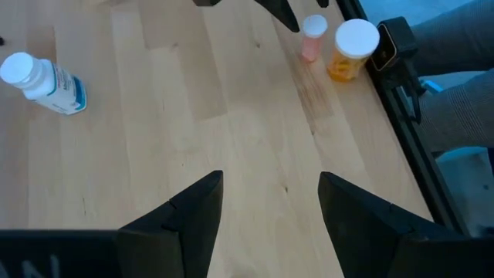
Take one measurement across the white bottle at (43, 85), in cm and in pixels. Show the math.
True size ≈ 5.0 cm
Opposite edges: (34, 100), (56, 65)
Size in the image = √((56 − 34)² + (100 − 65)²) = 41 px
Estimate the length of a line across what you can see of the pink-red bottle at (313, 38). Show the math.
True size ≈ 2.1 cm
Opposite edges: (304, 38), (322, 38)
Size in the image = 322 − 304 = 18 px
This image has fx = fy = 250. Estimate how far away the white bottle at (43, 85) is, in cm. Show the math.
Distance = focal length × true size ÷ size in the image = 250 × 5.0 ÷ 41 = 30.5 cm
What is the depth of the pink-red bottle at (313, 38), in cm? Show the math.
Distance = focal length × true size ÷ size in the image = 250 × 2.1 ÷ 18 = 29.2 cm
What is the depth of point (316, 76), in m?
0.33
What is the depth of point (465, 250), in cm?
4.1
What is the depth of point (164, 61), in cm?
35.9
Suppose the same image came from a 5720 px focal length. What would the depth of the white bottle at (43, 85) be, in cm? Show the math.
Distance = focal length × true size ÷ size in the image = 5720 × 5.0 ÷ 41 = 697.6 cm
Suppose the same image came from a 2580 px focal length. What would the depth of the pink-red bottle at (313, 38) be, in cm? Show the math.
Distance = focal length × true size ÷ size in the image = 2580 × 2.1 ÷ 18 = 301.0 cm
